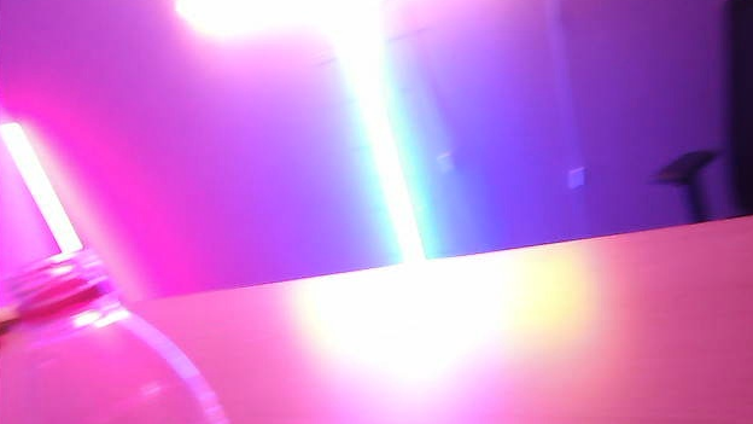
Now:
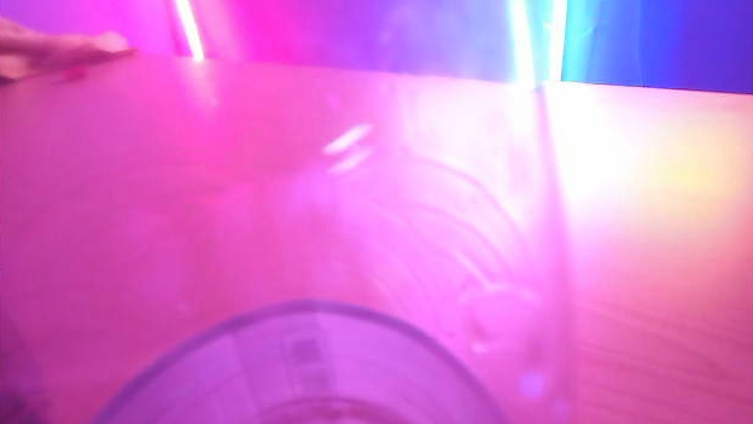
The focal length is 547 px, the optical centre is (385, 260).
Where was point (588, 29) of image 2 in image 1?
[423, 200]
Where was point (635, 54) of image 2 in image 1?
[464, 211]
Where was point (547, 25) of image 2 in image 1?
[392, 204]
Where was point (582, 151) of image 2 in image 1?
[385, 315]
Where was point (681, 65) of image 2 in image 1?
[500, 211]
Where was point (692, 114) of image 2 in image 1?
[456, 271]
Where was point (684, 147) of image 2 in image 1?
[447, 297]
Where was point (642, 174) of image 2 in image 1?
[420, 322]
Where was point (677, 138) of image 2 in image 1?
[444, 291]
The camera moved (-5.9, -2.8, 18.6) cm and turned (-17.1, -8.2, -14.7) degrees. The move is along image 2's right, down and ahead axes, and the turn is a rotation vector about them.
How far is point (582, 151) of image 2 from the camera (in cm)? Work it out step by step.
In image 1: (385, 315)
Lens distortion: small
Without the rotation = (385, 315) rotated by (17.1, 8.2, 14.7) degrees = (471, 160)
Shift in x = 471 - 582 = -111 px
Pixels from centre = 471 - 385 = 86 px
Depth = (focal length * move right - pixels from centre * move ahead) / shift = (547 * (-5.9) - 86 * 18.6) / (-111) = (-3227.3 - 1599.6) / (-111) = -4826.9 / (-111) = 43.5 cm
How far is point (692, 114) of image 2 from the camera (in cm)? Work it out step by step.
In image 1: (456, 271)
Lens distortion: small
Without the rotation = (456, 271) rotated by (17.1, 8.2, 14.7) degrees = (558, 133)
Shift in x = 558 - 692 = -134 px
Pixels from centre = 558 - 385 = 173 px
Depth = (focal length * move right - pixels from centre * move ahead) / shift = (547 * (-5.9) - 173 * 18.6) / (-134) = (-3227.3 - 3217.8) / (-134) = -6445.1 / (-134) = 48.1 cm
